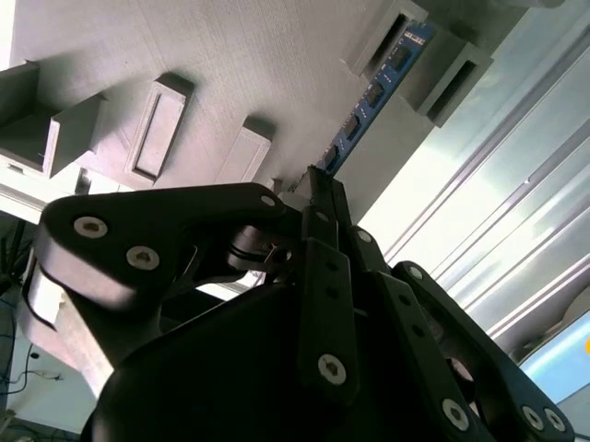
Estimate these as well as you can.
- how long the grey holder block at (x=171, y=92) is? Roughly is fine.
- 6cm
